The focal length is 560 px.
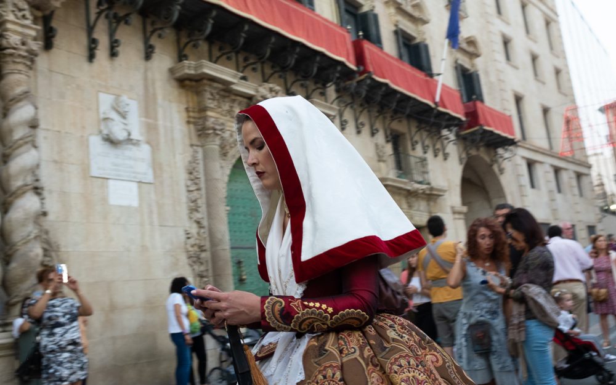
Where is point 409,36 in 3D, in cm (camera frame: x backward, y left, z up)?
(-1702, -308, 473)

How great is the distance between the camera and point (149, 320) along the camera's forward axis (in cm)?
757

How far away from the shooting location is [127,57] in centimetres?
809

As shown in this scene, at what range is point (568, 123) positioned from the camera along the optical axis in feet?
86.7

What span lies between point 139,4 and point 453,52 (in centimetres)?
1339

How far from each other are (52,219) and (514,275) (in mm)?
5162

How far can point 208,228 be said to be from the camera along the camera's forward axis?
870 centimetres

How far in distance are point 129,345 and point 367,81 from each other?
801cm

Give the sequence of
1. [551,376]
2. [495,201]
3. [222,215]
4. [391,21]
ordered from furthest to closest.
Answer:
1. [495,201]
2. [391,21]
3. [222,215]
4. [551,376]

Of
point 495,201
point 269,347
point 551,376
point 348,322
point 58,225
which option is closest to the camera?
point 348,322

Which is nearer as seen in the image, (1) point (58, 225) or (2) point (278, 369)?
(2) point (278, 369)

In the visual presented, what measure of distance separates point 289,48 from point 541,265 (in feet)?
24.0

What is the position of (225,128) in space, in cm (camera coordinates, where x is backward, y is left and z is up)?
(-920, 135, 105)

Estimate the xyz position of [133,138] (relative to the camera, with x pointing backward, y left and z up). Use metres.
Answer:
(-7.84, 2.43, 0.76)

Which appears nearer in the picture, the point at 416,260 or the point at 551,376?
the point at 551,376

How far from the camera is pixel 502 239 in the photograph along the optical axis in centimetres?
471

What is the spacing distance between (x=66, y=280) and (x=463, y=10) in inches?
728

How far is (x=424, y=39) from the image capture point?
17297 millimetres

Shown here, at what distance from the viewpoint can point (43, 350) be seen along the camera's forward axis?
5117 millimetres

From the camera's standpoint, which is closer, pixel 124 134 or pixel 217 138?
pixel 124 134

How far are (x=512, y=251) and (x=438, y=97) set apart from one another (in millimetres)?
10580

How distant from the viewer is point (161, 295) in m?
7.77

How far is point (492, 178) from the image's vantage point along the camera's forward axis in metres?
20.0
